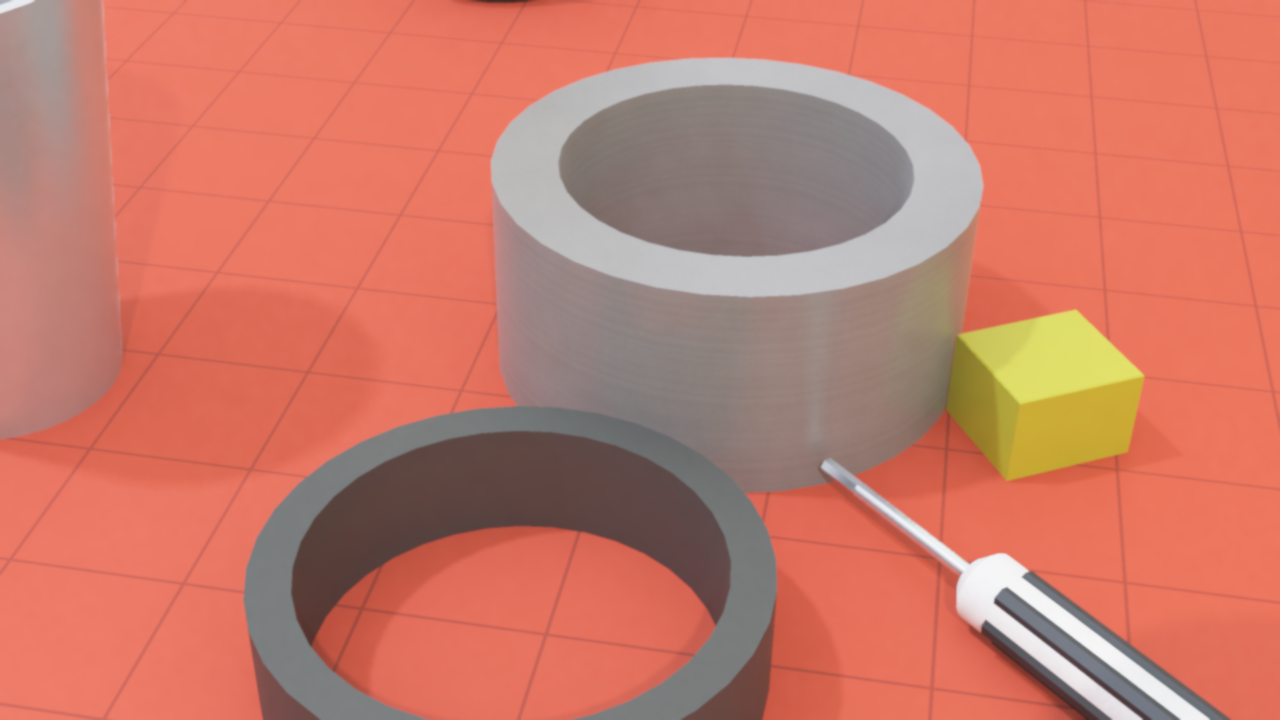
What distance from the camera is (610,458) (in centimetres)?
33.0

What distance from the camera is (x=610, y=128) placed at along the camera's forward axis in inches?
15.53

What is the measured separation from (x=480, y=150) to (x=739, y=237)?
0.089 metres

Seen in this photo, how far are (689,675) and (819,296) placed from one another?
0.085 metres

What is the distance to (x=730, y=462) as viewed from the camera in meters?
0.350

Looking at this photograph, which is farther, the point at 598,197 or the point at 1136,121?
the point at 1136,121

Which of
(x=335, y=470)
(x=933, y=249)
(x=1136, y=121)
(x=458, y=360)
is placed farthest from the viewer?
(x=1136, y=121)

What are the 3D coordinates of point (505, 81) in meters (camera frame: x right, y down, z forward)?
(-0.040, -0.082, 0.509)

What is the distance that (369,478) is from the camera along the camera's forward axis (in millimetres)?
322

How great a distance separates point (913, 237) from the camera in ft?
1.134

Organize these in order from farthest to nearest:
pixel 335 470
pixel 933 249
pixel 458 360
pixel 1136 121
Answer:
pixel 1136 121
pixel 458 360
pixel 933 249
pixel 335 470

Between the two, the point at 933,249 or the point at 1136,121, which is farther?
the point at 1136,121

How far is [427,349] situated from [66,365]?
0.079m

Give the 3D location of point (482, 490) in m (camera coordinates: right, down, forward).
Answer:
(-0.031, 0.026, 0.339)

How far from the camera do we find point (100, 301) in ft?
1.201

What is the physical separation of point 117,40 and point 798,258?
0.919 ft

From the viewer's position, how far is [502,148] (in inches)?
14.72

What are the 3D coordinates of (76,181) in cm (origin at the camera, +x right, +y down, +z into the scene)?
(-11.2, -3.5, 34.4)

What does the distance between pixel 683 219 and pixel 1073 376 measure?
10.9cm

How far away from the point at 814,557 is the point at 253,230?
0.180m

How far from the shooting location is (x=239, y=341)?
39.7 cm

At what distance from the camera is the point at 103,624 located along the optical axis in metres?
0.321
